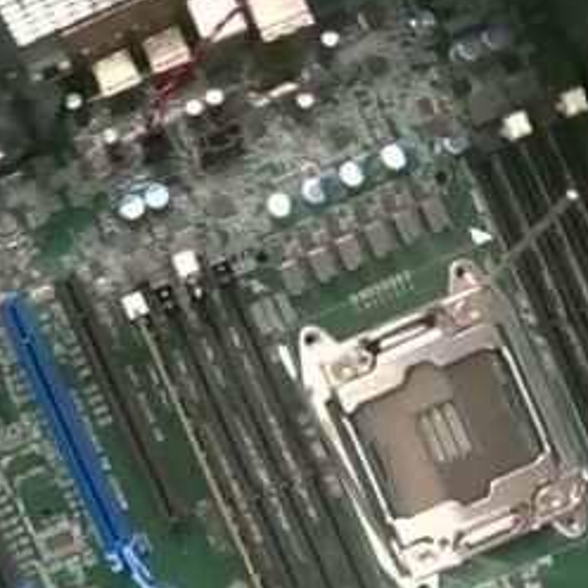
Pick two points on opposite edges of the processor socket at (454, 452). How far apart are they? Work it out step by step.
Physical size: about 8.3 cm
Edges: (397, 320), (495, 546)
Apparent size = sqrt((495 - 397)^2 + (546 - 320)^2) = 246 px
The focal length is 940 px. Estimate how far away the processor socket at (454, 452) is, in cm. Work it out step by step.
Depth = focal length * physical size / apparent size = 940 * 8.3 / 246 = 31.7 cm
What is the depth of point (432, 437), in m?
0.32
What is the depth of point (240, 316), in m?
0.31
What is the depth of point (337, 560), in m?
0.32
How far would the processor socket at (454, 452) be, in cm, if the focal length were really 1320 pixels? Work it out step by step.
Depth = focal length * physical size / apparent size = 1320 * 8.3 / 246 = 44.5 cm
